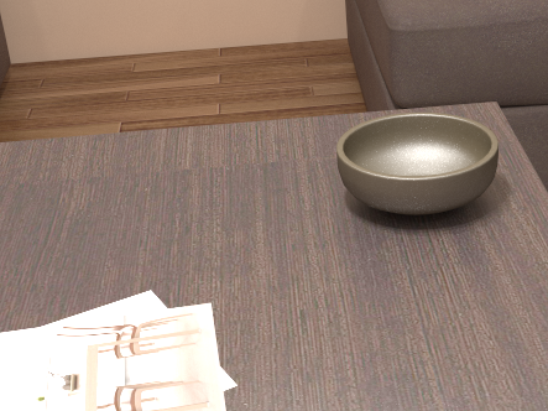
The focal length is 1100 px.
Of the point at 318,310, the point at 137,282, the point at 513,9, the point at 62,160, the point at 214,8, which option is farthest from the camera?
the point at 214,8

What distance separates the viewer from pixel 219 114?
11.0 ft

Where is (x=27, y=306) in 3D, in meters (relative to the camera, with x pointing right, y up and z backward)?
(-0.29, -0.12, -1.35)

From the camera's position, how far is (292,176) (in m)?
1.61

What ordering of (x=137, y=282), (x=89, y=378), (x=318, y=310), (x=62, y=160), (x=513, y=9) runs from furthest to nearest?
(x=513, y=9)
(x=62, y=160)
(x=137, y=282)
(x=318, y=310)
(x=89, y=378)

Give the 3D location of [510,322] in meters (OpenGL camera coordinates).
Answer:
(0.27, -0.13, -1.22)

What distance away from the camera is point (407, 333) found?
1.22 m

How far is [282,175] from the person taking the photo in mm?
1617

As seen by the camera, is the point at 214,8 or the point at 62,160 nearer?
the point at 62,160

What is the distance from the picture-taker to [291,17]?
384 centimetres

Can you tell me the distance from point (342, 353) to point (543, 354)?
0.72 ft

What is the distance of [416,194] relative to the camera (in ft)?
4.57

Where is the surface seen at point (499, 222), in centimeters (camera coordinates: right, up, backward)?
(30, -2, -143)

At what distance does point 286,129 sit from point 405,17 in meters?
0.69

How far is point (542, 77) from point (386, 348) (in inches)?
52.9

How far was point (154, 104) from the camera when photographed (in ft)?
11.3

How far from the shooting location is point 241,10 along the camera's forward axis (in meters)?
3.83

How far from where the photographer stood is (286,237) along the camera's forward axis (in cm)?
145

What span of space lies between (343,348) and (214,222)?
0.36m

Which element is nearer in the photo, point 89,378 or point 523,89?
point 89,378

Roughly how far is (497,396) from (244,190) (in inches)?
23.4

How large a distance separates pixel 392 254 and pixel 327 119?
0.46 metres

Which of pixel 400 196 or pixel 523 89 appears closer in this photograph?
pixel 400 196
